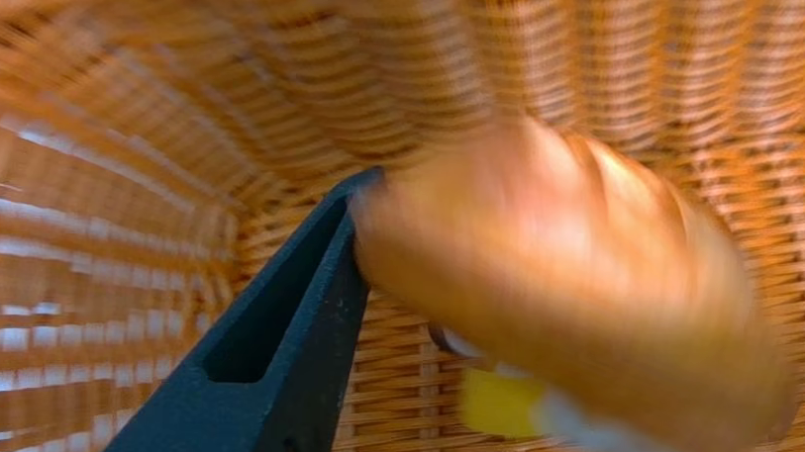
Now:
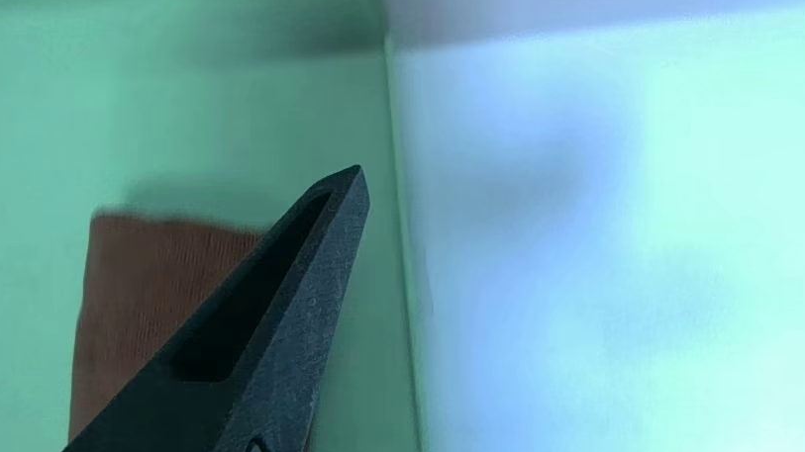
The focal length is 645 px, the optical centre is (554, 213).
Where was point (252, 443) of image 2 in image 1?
on the gripper
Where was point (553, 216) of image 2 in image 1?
out of view
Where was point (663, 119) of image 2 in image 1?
out of view
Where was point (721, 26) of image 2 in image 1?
out of view
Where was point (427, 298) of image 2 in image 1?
out of view
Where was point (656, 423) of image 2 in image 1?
out of view
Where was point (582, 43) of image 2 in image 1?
out of view
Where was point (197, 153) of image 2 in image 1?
out of view
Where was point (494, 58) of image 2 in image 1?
out of view
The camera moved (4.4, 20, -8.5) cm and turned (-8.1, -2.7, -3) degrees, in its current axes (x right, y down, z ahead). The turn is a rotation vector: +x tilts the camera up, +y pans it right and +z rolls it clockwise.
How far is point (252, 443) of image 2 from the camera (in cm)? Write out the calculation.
Match in image 1: it moves with the camera, so can't triangulate
Depth by eye ≈ 7.3 cm
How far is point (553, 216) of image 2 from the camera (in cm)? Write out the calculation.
Match in image 1: out of view, so can't triangulate
Depth by eye ≈ 27.3 cm
